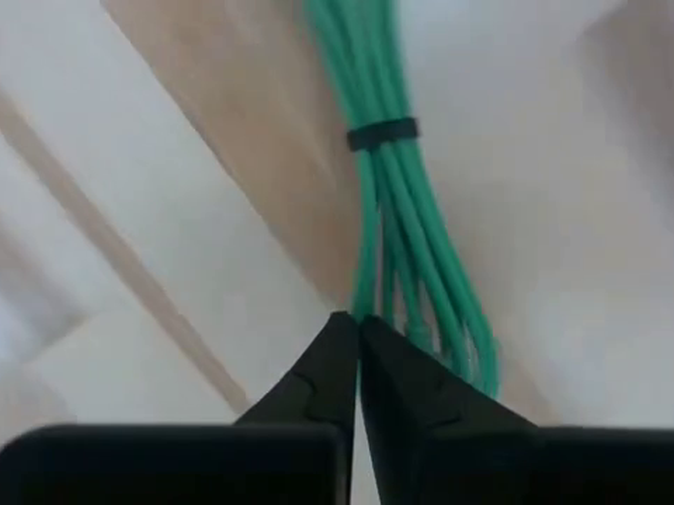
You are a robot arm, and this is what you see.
point column 108, row 250 depth beyond point column 233, row 68 (centimetres): 2.1
Distance (point column 261, row 271, point column 77, row 473) (centimetres): 10.5
dist point column 233, row 68 to point column 584, row 211 (centimetres): 10.1
sensor-to-point column 77, row 473 distance (centimetres): 3.5
camera depth of point column 96, row 183 (centimetres): 13.6
point column 584, row 211 depth estimate (centimetres): 12.4
camera range to point column 603, row 309 (centimetres): 13.2
